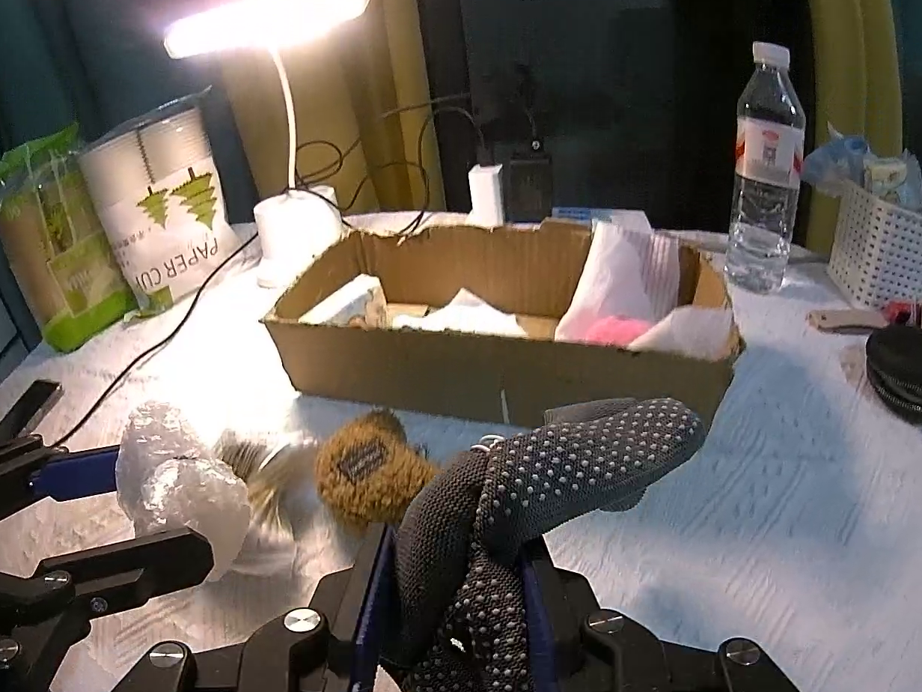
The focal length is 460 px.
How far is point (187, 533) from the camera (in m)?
0.112
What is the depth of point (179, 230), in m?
0.403
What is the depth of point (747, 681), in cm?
5.6
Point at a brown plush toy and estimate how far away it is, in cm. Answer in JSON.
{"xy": [368, 468], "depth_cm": 20.9}
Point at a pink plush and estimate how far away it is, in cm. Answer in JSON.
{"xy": [614, 329], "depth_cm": 23.5}
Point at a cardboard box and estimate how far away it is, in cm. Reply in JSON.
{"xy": [526, 272], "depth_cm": 31.5}
